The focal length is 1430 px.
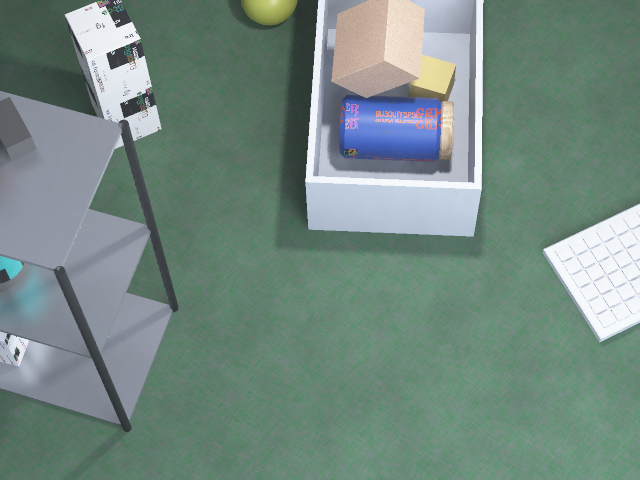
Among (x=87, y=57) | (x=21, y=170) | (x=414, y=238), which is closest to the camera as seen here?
(x=21, y=170)

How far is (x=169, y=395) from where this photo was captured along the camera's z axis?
1.647m

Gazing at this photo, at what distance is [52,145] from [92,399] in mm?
428

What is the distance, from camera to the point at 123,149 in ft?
5.885

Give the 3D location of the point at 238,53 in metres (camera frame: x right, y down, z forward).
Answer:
(-0.106, -0.241, 1.854)

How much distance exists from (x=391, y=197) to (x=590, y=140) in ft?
0.975

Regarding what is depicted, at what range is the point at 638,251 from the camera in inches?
66.84

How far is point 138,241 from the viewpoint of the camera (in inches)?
58.94

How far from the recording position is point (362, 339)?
1673mm

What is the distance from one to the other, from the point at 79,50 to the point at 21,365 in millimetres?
371

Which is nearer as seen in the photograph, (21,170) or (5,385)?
(21,170)

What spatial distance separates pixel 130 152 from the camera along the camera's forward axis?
1355 mm

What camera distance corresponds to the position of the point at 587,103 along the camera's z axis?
1810 millimetres

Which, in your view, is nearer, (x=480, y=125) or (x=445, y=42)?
(x=480, y=125)

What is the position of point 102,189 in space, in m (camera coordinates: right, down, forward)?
(-0.269, -0.062, 1.769)

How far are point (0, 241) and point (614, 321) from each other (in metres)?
0.742

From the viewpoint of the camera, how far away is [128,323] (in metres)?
1.683
